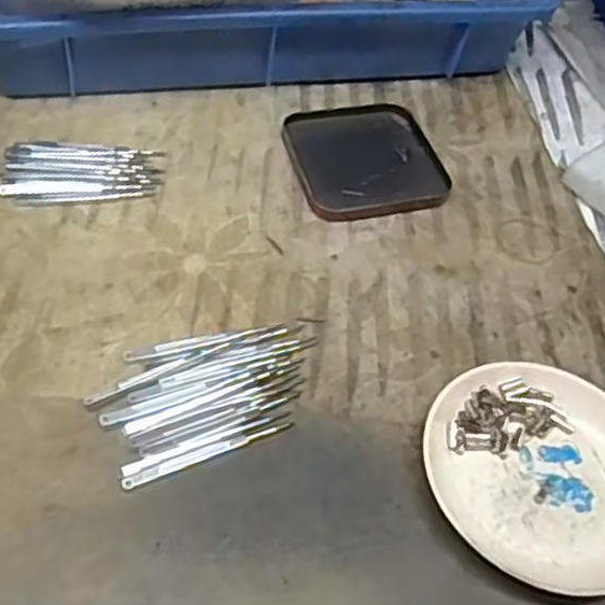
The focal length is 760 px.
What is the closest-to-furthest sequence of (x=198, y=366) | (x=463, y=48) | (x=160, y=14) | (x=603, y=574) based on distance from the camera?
(x=603, y=574) < (x=198, y=366) < (x=160, y=14) < (x=463, y=48)

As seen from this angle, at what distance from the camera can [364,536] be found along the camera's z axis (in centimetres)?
39.3

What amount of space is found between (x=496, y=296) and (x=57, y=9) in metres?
0.342

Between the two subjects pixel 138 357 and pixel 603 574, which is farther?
pixel 138 357

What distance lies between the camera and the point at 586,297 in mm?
501

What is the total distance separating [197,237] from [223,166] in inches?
2.69

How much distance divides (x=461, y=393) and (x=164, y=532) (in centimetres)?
17.5

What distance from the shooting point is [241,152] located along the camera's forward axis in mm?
539

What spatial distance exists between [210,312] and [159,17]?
213 millimetres

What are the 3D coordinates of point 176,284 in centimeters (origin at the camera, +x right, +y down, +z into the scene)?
(-7.8, -1.1, 46.4)

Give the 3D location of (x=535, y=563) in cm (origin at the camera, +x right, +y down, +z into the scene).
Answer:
(11.0, 12.3, 39.1)

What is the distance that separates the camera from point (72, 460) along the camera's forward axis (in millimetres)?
393

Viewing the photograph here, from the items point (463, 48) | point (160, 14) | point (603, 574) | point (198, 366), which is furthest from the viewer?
point (463, 48)

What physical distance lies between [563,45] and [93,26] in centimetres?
40.2

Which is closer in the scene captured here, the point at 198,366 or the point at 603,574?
the point at 603,574

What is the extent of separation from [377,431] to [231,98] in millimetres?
288

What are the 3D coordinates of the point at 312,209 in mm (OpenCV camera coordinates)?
(7, -64, 516)

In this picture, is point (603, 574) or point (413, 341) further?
point (413, 341)

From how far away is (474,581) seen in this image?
38.5 cm

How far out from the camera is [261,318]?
0.460 metres

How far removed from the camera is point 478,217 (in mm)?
532

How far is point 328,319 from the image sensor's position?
1.531 feet

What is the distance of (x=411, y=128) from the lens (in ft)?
1.864
